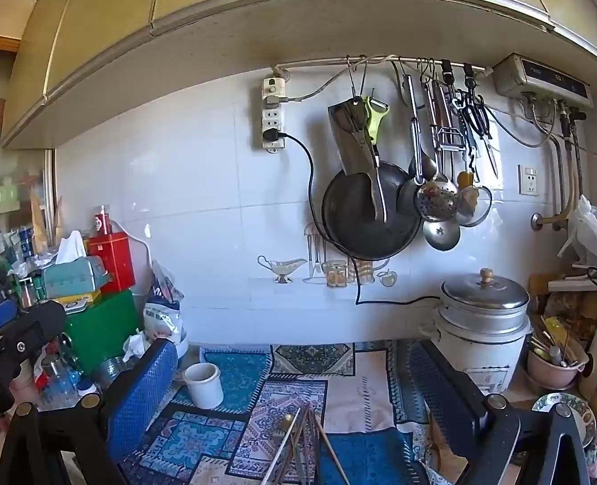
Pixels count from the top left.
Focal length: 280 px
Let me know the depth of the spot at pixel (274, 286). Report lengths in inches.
Depth: 29.5 inches.
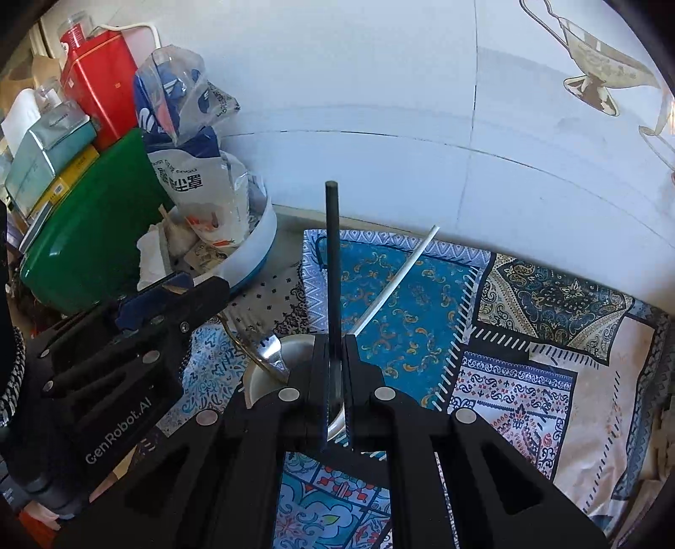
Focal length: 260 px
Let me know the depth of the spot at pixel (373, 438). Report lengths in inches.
Depth: 2.6 inches.
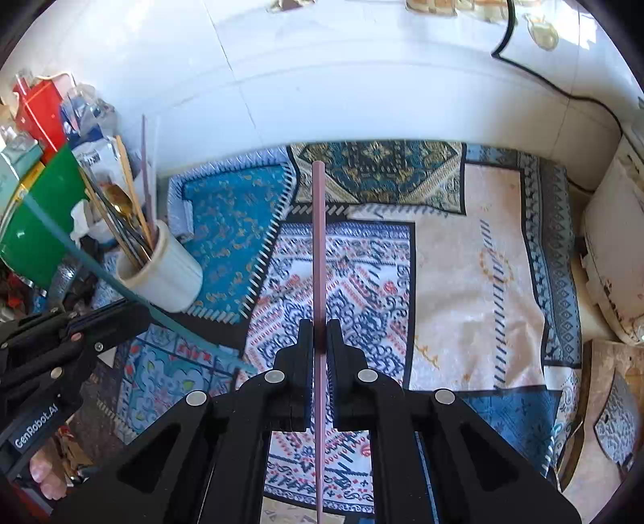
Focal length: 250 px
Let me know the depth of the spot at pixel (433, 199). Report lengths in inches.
Depth: 11.8 inches.
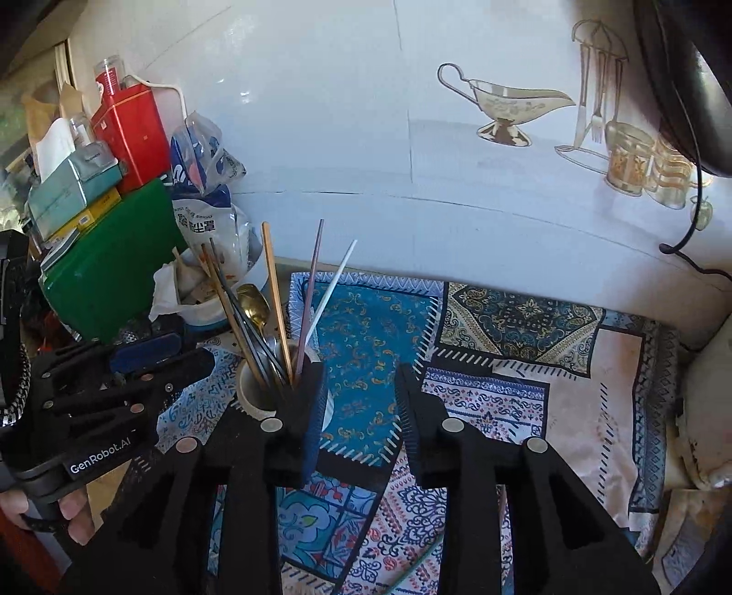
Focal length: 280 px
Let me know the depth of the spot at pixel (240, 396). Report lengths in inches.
Depth: 9.9 inches.
